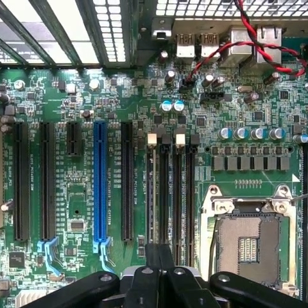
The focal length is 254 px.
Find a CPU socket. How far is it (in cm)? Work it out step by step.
Location: (251, 240)
Edge pixels: (200, 238), (295, 240)
Apparent size = √((295 - 200)² + (240 - 238)²) = 95 px
Real size ≈ 7.7 cm
Depth = focal length · real size / apparent size = 254 · 7.7 / 95 = 20.6 cm
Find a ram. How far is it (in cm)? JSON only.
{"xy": [150, 192], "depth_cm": 19.7}
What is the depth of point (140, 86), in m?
0.198
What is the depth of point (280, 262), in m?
0.199
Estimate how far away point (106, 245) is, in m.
0.189
